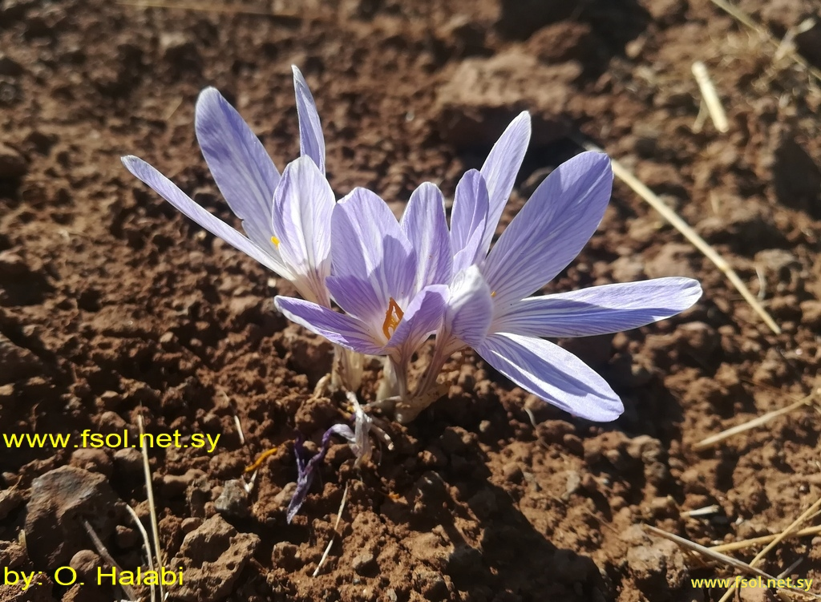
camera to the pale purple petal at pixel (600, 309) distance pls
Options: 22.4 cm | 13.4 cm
13.4 cm
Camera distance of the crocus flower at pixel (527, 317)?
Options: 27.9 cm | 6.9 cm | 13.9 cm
13.9 cm
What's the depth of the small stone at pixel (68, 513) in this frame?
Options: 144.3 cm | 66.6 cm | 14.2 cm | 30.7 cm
14.2 cm
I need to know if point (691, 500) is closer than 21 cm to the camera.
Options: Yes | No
Yes
